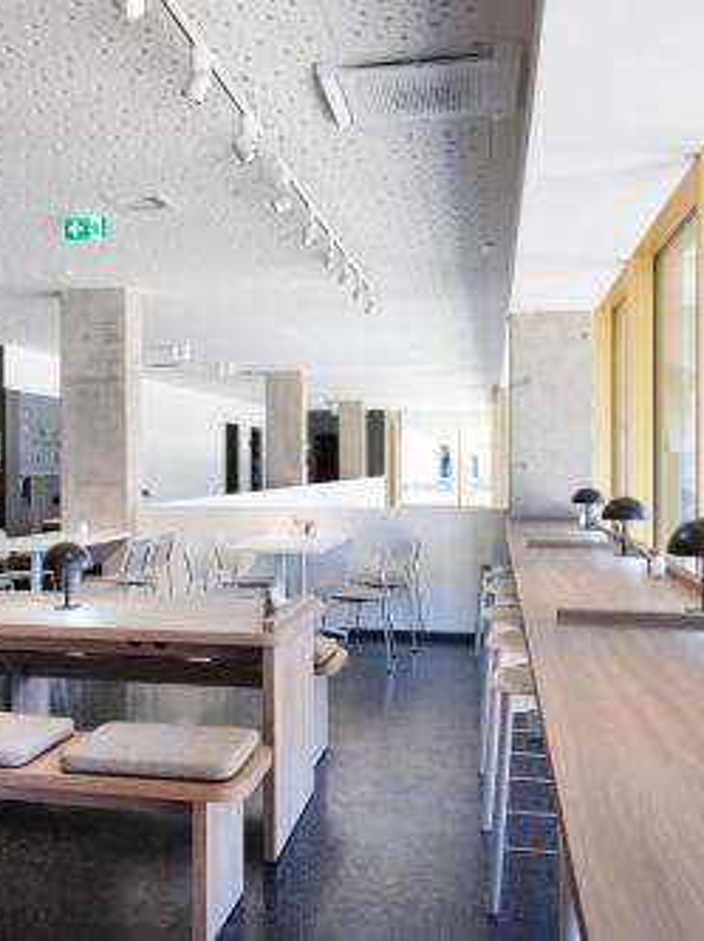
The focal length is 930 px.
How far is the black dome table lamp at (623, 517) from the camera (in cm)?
369.3
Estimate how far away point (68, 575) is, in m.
3.322
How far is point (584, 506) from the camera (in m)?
4.920
